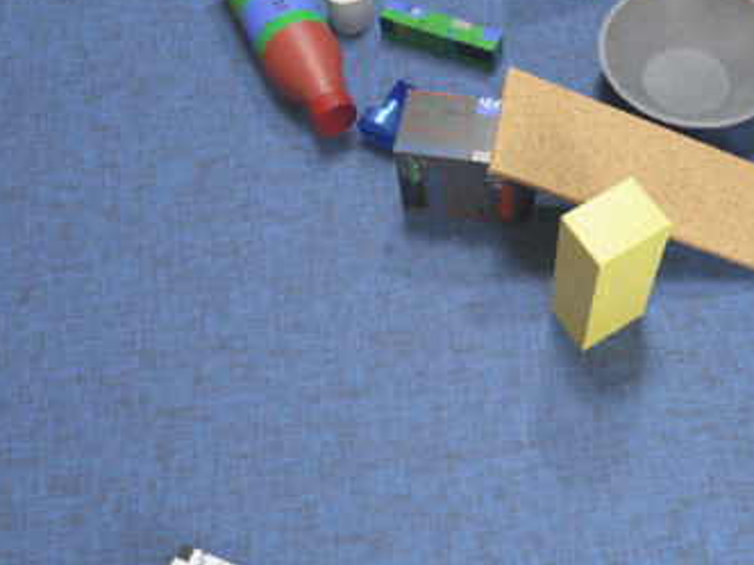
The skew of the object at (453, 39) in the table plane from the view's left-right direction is 26°.
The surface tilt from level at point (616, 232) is 0°.
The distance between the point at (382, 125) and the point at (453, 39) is 4 inches.
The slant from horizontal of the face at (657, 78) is 1°.
